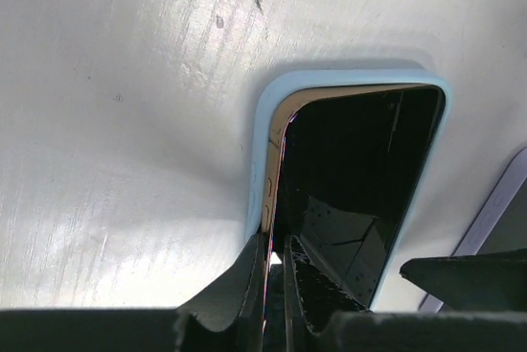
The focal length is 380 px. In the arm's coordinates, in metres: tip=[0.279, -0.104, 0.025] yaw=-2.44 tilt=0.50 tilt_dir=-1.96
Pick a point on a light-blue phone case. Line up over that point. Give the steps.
Light-blue phone case: pixel (267, 126)
Going straight down, the gripper lands at: (254, 222)
Offset right in the picture ≈ 0.008 m
Offset up in the picture ≈ 0.043 m
Picture right, in the arm's axes = (cos(yaw), sin(yaw)) = (cos(-2.44), sin(-2.44)) = (-0.764, -0.645)
Picture up, in the arm's axes = (-sin(yaw), cos(yaw)) = (0.645, -0.764)
Move = offset right × picture right + offset up × picture up = 0.008 × (-0.764, -0.645) + 0.043 × (0.645, -0.764) = (0.022, -0.038) m
Target = tip + move = (0.279, -0.104) + (0.022, -0.038) = (0.301, -0.142) m
Distance to move = √(0.022² + (-0.038)²) = 0.044 m
Lined up to begin with (within 0.02 m)? 0.044 ≥ 0.02, so no
